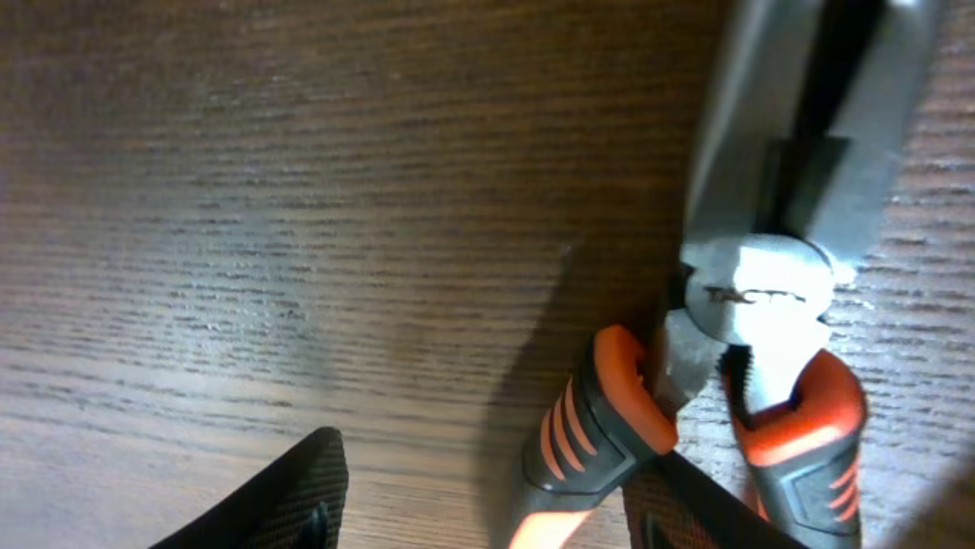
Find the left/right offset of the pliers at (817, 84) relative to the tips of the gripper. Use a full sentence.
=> The side offset from the fingertips to the pliers at (817, 84) works out to 3.5 cm to the right.
